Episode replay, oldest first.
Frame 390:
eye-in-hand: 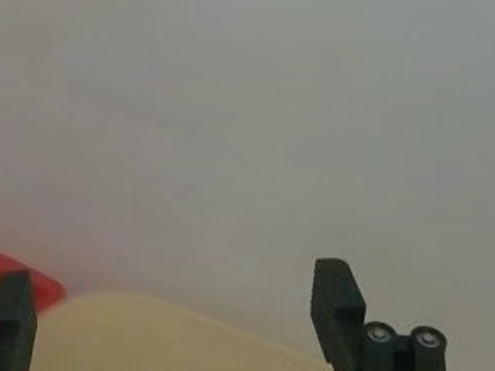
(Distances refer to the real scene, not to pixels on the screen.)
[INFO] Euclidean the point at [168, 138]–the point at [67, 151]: 73 millimeters
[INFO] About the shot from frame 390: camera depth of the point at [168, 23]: 353 millimeters
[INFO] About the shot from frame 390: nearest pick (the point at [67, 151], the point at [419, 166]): the point at [419, 166]
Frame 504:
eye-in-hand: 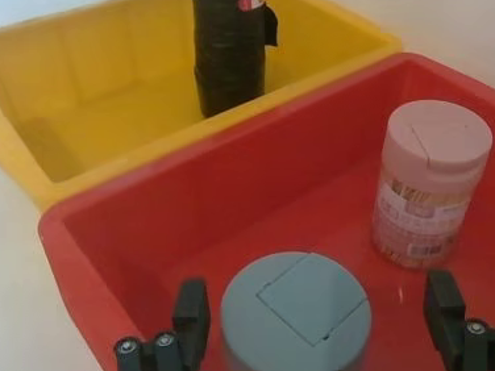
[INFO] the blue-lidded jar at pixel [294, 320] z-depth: 152 millimeters
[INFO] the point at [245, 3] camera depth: 306 millimeters
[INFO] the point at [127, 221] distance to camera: 240 millimeters
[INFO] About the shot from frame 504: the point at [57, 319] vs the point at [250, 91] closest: the point at [57, 319]
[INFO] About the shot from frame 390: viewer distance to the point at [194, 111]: 369 millimeters
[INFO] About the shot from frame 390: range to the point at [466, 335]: 378 millimeters
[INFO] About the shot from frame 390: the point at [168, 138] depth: 381 millimeters
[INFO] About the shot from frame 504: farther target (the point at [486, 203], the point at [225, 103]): the point at [225, 103]
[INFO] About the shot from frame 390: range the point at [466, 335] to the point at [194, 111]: 187 millimeters
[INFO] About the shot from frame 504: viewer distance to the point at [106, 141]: 365 millimeters
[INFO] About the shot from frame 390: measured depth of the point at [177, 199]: 395 millimeters
